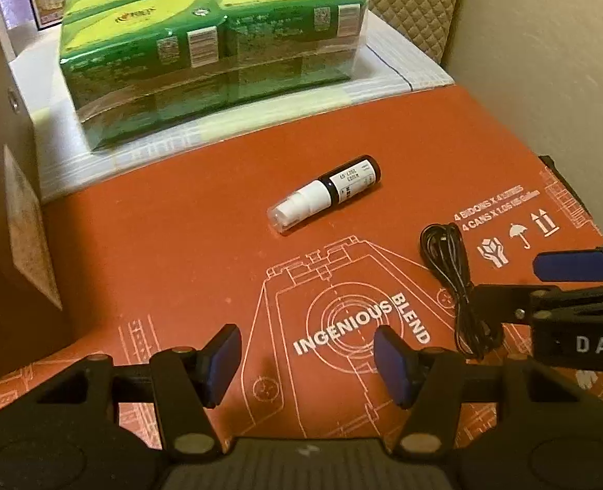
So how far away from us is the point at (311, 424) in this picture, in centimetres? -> I'd say 20.1 centimetres.
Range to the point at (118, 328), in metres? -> 0.222 metres, roughly.
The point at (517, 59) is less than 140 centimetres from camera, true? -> Yes.
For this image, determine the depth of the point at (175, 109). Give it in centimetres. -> Looks like 30.4 centimetres.
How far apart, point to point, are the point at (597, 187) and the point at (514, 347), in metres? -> The distance is about 0.718 metres.
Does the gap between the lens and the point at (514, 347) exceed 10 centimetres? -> Yes.
